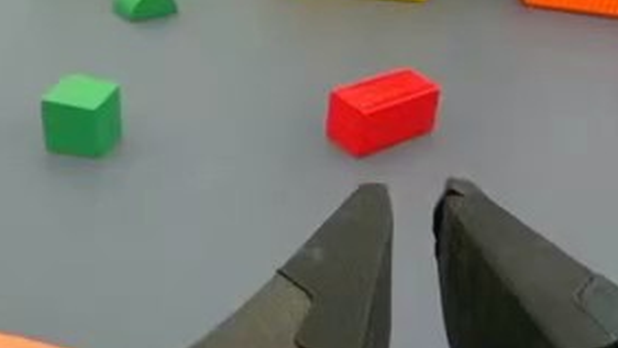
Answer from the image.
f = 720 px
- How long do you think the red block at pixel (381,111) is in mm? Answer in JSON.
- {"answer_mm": 68}
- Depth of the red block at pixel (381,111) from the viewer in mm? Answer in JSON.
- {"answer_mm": 386}
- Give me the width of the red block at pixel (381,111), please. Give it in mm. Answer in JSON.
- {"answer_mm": 38}
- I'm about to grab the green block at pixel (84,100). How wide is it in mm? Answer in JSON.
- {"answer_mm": 37}
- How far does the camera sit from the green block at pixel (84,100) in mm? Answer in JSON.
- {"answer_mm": 356}
